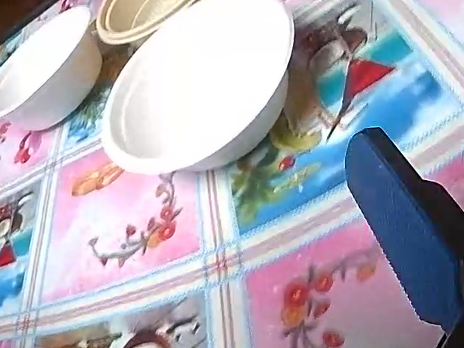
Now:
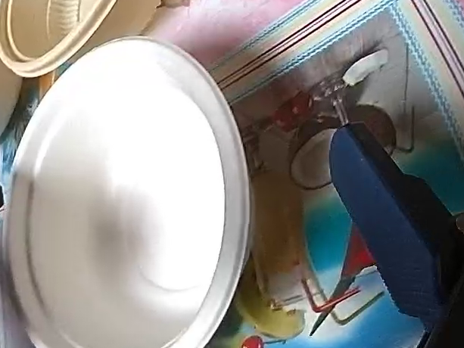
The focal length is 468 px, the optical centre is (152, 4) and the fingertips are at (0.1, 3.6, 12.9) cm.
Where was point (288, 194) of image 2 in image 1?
[307, 78]
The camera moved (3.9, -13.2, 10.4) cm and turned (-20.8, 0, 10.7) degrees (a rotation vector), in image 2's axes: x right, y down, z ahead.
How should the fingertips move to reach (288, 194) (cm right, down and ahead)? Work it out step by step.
Match in image 1: (307, 78)
Lens distortion: noticeable, but triangulation still works here
With the camera's turn undone = (307, 78) rotated by (20.8, 0, -10.7) degrees = (305, -124)
Disparity in y = -124 − 194 = -318 px
Pixels from centre = -124 − 4 = -128 px
Depth = (focal length × move down − pixels from centre × move ahead) ÷ disparity = (468 × (-13.2) − (-128) × 10.4) ÷ (-318) = (-6177.6 − (-1331.2)) ÷ (-318) = -4846.4 ÷ (-318) = 15.2 cm
Right of the camera ≈ 4.9 cm
Down from the camera ≈ 6.8 cm
Offset = (right, down, depth) − fingertips = (4.9, 6.8, 15.2) − (0.1, 3.6, 12.9) = (4.8, 3.2, 2.3) cm
Between the fingers? no
